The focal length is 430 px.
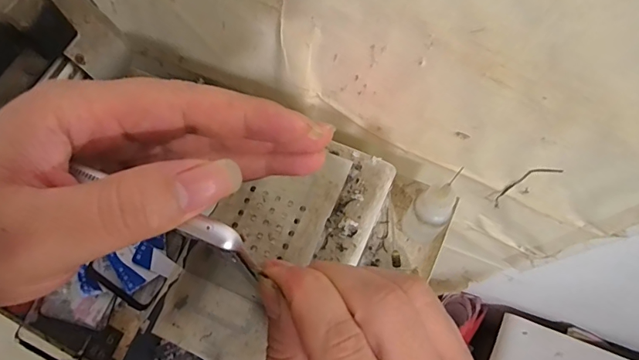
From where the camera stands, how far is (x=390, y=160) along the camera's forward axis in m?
0.54

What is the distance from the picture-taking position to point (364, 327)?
0.515 feet

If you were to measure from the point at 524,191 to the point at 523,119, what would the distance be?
123mm

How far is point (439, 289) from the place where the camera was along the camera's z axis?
0.89m

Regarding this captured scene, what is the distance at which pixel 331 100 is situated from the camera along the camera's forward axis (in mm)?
505

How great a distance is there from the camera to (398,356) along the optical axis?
5.97 inches

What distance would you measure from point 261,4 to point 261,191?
209mm

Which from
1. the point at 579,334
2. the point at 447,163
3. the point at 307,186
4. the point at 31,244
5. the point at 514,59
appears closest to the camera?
the point at 31,244

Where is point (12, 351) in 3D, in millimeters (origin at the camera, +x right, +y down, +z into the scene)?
(-972, 542, 1283)

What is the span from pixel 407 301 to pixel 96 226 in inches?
4.29

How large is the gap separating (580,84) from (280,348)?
0.31 metres

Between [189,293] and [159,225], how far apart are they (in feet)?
0.58

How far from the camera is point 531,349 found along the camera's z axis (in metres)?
0.82

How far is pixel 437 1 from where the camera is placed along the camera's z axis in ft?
1.10

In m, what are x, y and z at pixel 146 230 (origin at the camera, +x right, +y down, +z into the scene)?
(-0.053, 0.015, 0.127)

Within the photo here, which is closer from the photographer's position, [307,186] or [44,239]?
[44,239]

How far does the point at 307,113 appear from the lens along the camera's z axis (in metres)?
0.54

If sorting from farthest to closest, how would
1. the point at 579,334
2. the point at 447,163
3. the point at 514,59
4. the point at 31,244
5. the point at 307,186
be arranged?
1. the point at 579,334
2. the point at 447,163
3. the point at 514,59
4. the point at 307,186
5. the point at 31,244

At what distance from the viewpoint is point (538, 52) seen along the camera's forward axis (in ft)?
1.10

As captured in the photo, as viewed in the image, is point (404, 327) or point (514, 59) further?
point (514, 59)

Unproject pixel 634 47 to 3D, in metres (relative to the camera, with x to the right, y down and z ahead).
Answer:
(0.207, -0.087, 0.301)

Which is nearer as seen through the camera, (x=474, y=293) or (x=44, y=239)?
(x=44, y=239)

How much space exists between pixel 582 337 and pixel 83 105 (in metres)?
0.92
